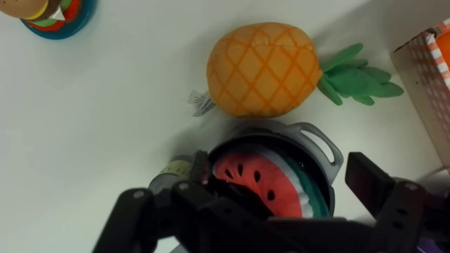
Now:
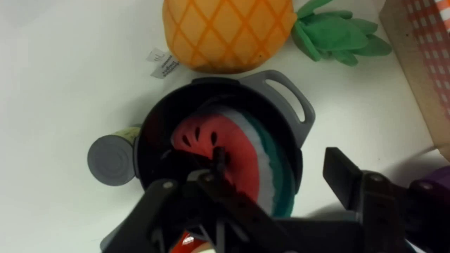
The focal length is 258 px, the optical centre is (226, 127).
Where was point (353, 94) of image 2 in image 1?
[370, 125]
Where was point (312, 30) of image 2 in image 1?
[334, 81]
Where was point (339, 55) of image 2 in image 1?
[358, 98]
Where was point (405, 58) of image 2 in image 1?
[415, 96]
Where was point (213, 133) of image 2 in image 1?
[256, 171]
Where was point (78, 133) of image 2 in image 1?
[128, 165]
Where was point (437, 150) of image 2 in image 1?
[446, 170]
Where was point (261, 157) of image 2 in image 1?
[300, 195]
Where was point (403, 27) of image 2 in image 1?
[413, 75]
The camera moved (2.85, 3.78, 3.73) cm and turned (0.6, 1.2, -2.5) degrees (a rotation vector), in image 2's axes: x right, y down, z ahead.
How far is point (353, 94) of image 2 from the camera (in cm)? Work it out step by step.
In image 1: (370, 125)
Lens distortion: small
Corrected for the turn = (370, 125) rotated by (-0.6, -1.2, 2.5) degrees = (363, 134)
Parallax in y = 134 - 94 = 40 px
Pixels from centre = 134 - 127 = 7 px
Depth = (focal length * move down - pixels from centre * move ahead) / parallax = (258 * 3.78 - 7 * 3.73) / 40 = (975.24 - 26.11) / 40 = 949.13 / 40 = 23.7 cm
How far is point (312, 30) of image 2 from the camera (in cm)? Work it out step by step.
In image 1: (334, 81)
Lens distortion: small
Corrected for the turn = (334, 81) rotated by (-0.6, -1.2, 2.5) degrees = (329, 89)
Parallax in y = 89 - 30 = 59 px
Pixels from centre = 89 - 127 = -38 px
Depth = (focal length * move down - pixels from centre * move ahead) / parallax = (258 * 3.78 - (-38) * 3.73) / 59 = (975.24 - (-141.74)) / 59 = 1116.98 / 59 = 18.9 cm
